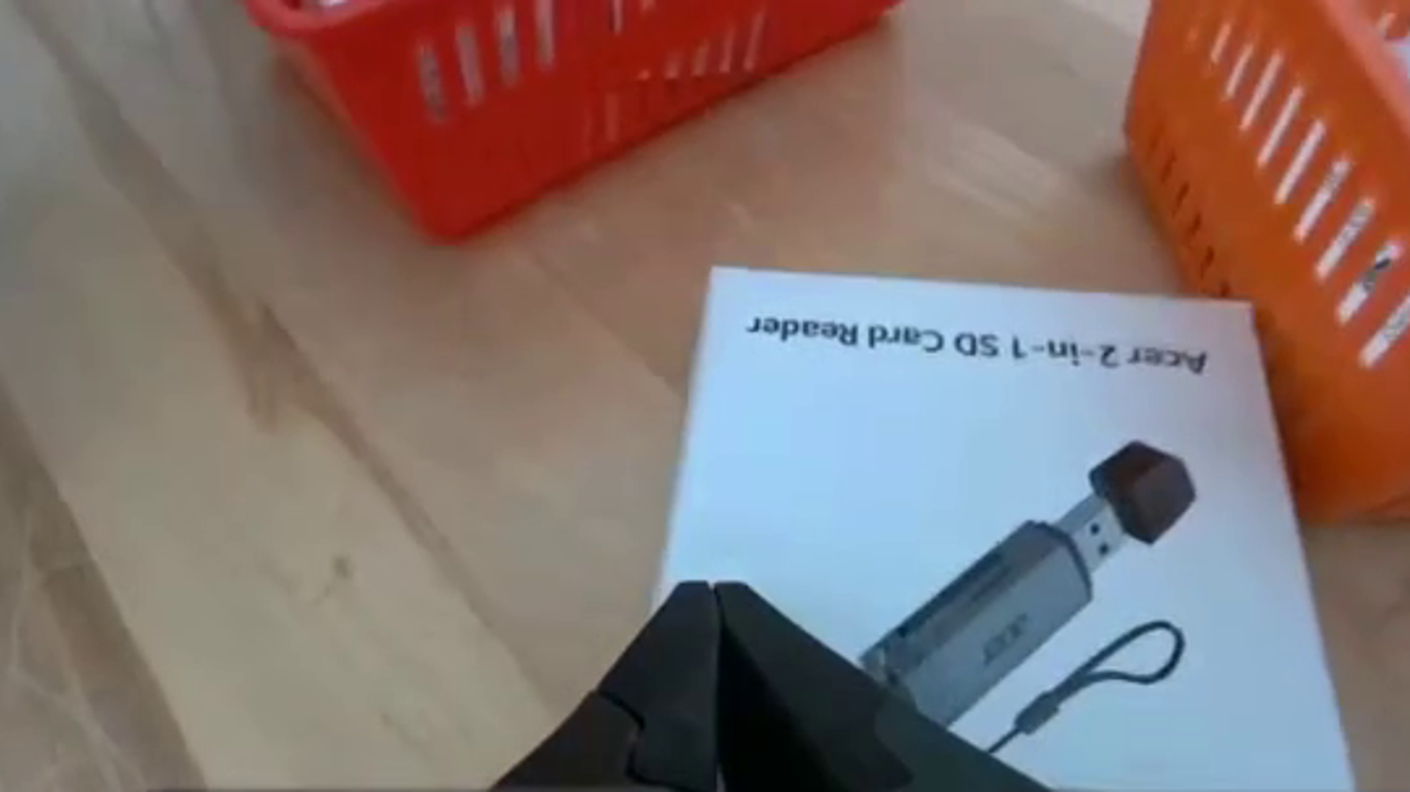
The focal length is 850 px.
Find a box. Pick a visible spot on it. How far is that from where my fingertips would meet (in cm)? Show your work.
Where the fingertips would meet: pixel (709, 621), depth ≈ 10.9 cm
Box: pixel (916, 406), depth ≈ 12.4 cm
Forward = object depth - fingertip depth = 12.4 - 10.9 = 1.5 cm
Right of the fingertips ≈ 3.2 cm
Down from the fingertips ≈ -2.9 cm
Total distance = sqrt(forward^2 + right^2 + down^2) = sqrt(1.5^2 + 3.2^2 + (-2.9)^2) = 4.6 cm
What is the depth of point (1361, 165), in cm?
10.9
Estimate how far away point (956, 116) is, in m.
0.17
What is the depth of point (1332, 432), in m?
0.12
